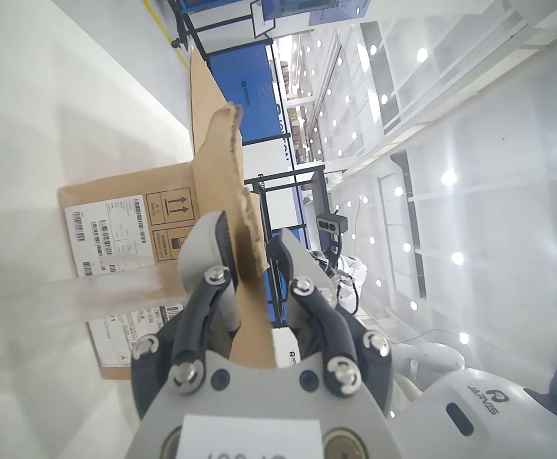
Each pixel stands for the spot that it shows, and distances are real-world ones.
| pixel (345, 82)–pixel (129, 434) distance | 6.35 m |
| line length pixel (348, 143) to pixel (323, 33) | 2.44 m |
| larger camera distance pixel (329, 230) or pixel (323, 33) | pixel (323, 33) |
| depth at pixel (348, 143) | 5.46 m |
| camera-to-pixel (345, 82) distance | 4.82 m |
